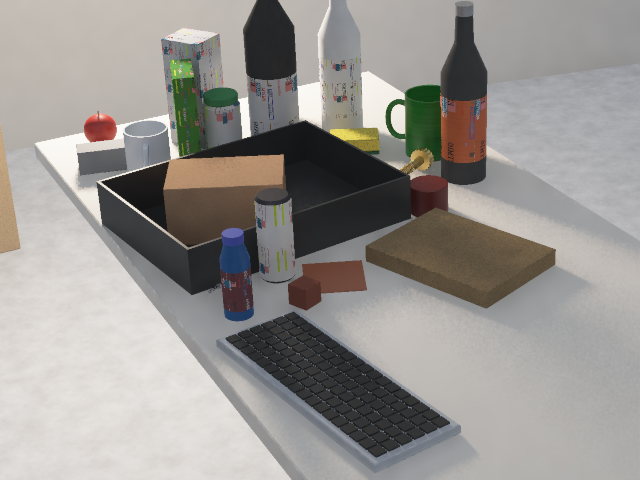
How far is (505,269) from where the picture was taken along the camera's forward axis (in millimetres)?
1953

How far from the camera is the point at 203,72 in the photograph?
2400mm

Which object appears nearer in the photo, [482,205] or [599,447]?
[599,447]

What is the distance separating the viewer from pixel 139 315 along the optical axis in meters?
3.604

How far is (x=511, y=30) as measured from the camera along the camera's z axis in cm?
493.0

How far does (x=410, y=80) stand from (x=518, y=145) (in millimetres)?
597

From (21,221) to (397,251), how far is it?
236.2 centimetres

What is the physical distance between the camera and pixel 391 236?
2061 millimetres

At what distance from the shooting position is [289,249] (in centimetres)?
198.2

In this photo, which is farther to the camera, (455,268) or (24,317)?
(24,317)

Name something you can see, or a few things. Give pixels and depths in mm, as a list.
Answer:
- box (217, 194): 2079 mm
- tile (337, 276): 2008 mm

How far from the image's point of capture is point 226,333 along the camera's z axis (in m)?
1.881

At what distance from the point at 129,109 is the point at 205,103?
2.392 meters

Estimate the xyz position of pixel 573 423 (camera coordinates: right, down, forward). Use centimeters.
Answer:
(30.8, 22.3, 165.6)

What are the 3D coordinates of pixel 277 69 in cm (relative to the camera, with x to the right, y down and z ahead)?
(-7.2, -29.0, 231.3)

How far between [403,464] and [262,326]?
1.154 ft

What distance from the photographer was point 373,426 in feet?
5.379

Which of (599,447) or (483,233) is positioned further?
(483,233)
